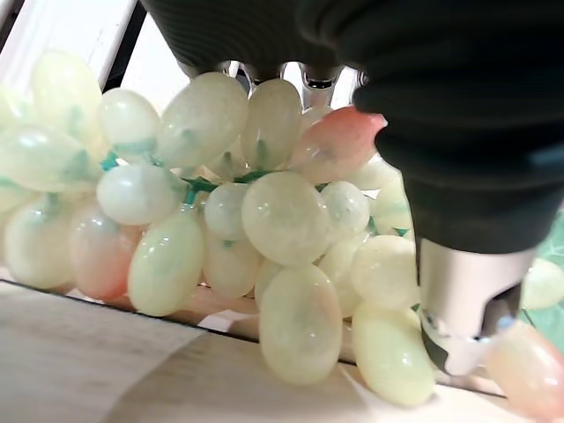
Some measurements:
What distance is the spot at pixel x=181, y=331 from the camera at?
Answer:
97 mm.
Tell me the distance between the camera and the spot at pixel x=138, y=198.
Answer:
88 mm.
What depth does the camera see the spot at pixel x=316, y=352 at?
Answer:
84 mm.
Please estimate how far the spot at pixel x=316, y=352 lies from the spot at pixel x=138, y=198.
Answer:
74 mm.
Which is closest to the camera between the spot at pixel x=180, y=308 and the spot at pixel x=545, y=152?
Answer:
The spot at pixel x=545, y=152.
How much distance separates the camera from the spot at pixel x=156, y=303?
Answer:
93 mm.
